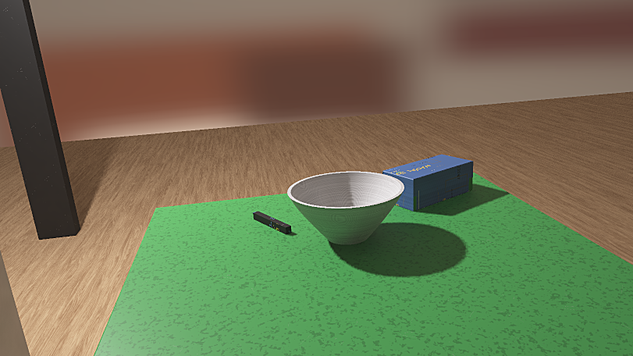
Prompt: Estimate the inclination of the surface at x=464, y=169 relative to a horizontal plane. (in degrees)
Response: 89°

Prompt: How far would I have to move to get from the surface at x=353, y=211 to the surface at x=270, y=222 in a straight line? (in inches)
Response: 7 in

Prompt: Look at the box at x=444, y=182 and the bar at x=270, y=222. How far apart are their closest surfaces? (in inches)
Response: 7 in

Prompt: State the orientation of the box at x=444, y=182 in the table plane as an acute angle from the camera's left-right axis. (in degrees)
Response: 35°

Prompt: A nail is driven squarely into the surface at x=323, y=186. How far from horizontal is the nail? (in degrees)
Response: 31°

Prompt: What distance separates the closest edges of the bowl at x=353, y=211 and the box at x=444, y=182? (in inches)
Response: 2 in

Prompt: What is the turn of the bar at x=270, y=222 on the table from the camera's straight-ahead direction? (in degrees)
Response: 37°

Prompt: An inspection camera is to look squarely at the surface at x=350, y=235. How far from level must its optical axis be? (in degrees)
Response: 38°

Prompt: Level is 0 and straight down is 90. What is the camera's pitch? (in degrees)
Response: 17°

